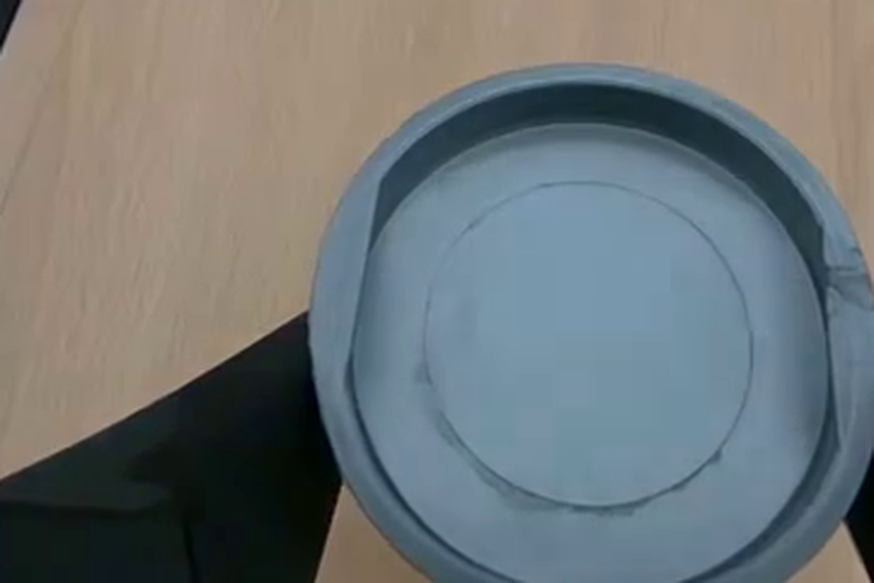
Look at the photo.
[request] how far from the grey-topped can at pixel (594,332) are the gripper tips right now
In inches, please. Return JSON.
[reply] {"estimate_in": 0.5}
